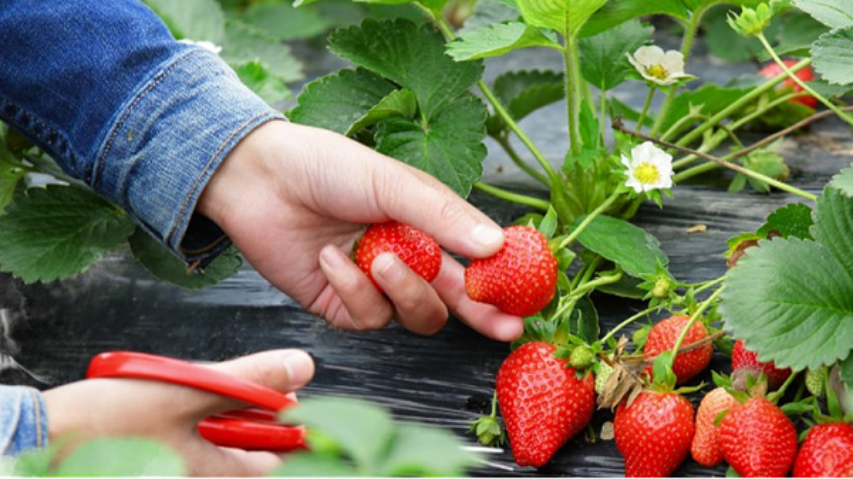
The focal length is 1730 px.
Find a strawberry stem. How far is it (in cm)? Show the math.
Position in the image: (513, 196)
Edges: (474, 185), (549, 206)
Span in the image = √((549 − 474)² + (206 − 185)²) = 78 px
Real span ≈ 4.6 cm
Distance = focal length × real span / span in the image = 1730 × 4.6 / 78 = 102.0 cm
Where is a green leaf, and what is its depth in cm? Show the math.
Position in the image: (408, 60)
Edges: (336, 30), (469, 87)
Span in the image = √((469 − 336)² + (87 − 30)²) = 145 px
Real span ≈ 8.3 cm
Distance = focal length × real span / span in the image = 1730 × 8.3 / 145 = 99.0 cm
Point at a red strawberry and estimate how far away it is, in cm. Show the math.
Position in the image: (542, 402)
Edges: (540, 343), (543, 464)
Span in the image = √((543 − 540)² + (464 − 343)²) = 121 px
Real span ≈ 5.7 cm
Distance = focal length × real span / span in the image = 1730 × 5.7 / 121 = 81.5 cm
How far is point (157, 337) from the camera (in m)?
0.977
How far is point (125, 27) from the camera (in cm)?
94.3
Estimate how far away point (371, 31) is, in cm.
99.1
